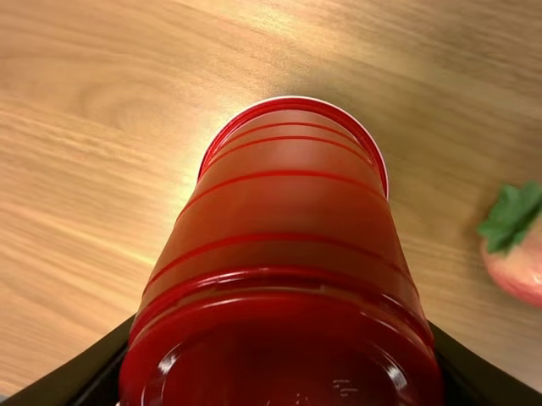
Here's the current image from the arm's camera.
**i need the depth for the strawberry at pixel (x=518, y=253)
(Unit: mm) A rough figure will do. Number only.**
149

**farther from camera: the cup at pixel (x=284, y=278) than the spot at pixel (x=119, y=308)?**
No.

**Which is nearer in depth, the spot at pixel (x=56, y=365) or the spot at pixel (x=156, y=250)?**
spot at pixel (x=156, y=250)

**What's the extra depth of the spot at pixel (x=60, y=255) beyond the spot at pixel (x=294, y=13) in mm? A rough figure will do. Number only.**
64

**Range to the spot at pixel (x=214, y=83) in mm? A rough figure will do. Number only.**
184

